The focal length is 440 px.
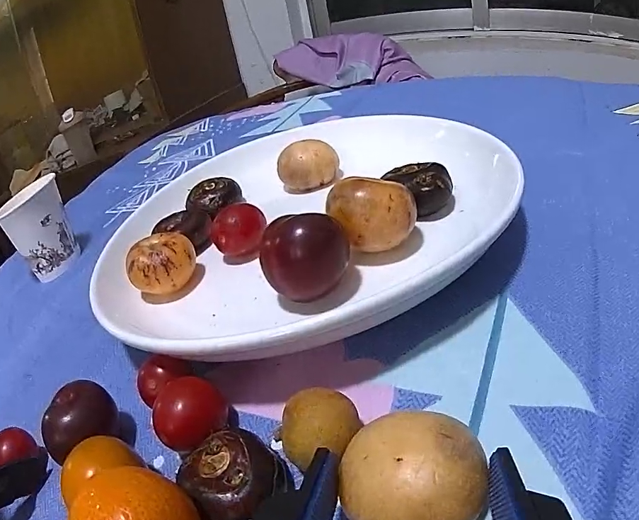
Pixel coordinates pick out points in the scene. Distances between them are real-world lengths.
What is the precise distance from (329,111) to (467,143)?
0.26 meters

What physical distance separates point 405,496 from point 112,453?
10.5 cm

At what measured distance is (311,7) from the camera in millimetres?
1366

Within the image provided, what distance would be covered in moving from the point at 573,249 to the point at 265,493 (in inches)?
7.42

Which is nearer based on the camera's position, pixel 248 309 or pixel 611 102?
pixel 248 309

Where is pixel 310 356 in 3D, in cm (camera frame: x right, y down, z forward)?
(-0.4, 4.1, 18.6)

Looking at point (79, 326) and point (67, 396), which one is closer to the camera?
point (67, 396)

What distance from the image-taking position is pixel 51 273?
0.36m

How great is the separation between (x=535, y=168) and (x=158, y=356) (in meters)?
0.27

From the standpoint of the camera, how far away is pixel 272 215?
0.29m

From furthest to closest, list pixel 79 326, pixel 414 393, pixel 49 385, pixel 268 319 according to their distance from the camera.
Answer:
pixel 79 326
pixel 49 385
pixel 268 319
pixel 414 393

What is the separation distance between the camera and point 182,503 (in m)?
0.10

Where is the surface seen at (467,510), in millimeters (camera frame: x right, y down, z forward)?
(37, 65, 96)

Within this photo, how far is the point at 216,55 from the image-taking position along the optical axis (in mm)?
1338

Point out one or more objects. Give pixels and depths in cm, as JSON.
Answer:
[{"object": "purple cloth", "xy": [349, 59], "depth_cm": 104.7}, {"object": "large tan round fruit", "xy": [412, 484], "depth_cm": 9.8}]

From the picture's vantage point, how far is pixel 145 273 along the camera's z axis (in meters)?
0.23

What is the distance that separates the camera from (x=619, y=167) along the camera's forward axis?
26.6cm

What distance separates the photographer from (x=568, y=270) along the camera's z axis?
189 mm
